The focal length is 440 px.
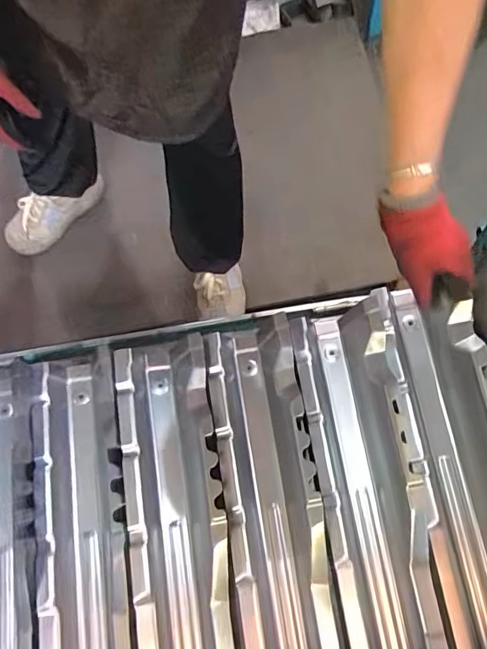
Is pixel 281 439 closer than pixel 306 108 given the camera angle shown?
Yes

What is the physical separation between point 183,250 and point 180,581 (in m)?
0.639

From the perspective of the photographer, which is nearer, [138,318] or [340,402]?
[340,402]

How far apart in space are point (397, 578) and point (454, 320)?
363mm

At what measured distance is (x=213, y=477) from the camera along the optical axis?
0.577m

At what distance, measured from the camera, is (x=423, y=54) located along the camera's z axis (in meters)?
0.368

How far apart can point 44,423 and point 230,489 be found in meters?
0.295

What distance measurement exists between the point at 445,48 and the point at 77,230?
94.5 cm

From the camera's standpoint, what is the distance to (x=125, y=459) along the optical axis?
1.978 feet

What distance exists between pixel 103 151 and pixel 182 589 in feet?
3.138

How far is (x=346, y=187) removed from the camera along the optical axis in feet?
3.847

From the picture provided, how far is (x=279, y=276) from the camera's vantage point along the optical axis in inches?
42.68

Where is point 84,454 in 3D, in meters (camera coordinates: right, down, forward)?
(-0.234, 0.200, 0.673)

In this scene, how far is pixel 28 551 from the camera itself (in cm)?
58.4

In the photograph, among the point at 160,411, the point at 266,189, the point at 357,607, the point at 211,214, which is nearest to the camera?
the point at 357,607

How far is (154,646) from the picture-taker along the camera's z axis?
51.7cm

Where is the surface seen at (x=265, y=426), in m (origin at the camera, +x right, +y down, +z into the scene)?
(0.034, 0.151, 0.625)

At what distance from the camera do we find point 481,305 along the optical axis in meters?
0.562

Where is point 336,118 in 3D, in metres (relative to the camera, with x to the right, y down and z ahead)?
(0.249, -0.515, 1.204)

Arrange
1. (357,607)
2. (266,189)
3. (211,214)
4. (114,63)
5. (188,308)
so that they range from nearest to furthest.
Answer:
(357,607)
(114,63)
(211,214)
(188,308)
(266,189)

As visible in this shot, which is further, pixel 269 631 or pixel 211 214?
pixel 211 214

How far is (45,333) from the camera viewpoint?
107.3 cm

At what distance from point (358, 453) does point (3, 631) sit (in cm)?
54.6
